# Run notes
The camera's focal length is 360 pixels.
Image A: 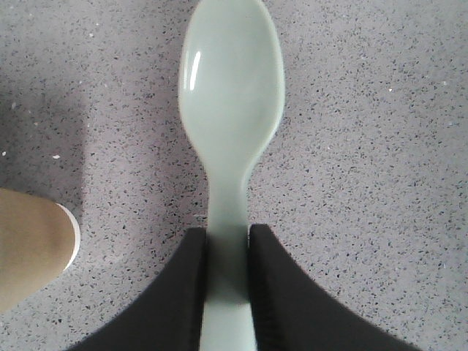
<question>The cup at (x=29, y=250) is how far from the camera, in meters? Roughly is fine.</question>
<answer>0.19</answer>
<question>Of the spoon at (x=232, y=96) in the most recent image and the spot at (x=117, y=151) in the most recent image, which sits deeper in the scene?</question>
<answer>spot at (x=117, y=151) in the most recent image</answer>
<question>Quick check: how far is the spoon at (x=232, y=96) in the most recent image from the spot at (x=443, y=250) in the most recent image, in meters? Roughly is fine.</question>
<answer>0.24</answer>
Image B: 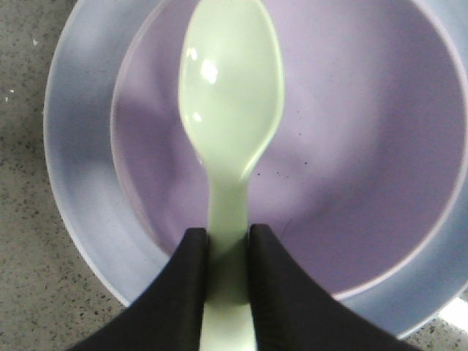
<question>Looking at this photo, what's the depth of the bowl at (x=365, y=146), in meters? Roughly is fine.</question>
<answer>0.18</answer>
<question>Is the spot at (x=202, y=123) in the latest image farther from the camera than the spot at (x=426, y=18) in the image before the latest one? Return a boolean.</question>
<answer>False</answer>
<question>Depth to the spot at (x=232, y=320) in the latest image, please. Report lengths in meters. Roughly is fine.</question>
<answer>0.10</answer>
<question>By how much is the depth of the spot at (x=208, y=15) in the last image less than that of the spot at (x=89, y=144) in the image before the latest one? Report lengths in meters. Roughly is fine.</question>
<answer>0.16</answer>
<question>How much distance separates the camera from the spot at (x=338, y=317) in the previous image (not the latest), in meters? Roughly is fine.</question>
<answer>0.07</answer>
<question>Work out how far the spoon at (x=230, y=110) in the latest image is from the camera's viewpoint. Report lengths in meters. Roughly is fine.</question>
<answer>0.13</answer>
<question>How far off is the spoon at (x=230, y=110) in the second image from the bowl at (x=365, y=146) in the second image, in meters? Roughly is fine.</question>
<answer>0.09</answer>
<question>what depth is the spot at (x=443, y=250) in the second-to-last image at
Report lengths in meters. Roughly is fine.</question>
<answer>0.28</answer>
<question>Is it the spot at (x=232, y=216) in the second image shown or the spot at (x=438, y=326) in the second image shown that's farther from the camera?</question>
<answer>spot at (x=438, y=326) in the second image shown</answer>
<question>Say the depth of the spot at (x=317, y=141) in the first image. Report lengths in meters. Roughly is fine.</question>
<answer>0.29</answer>
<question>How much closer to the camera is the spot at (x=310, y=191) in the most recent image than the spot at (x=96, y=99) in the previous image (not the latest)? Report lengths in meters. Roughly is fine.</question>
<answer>0.11</answer>
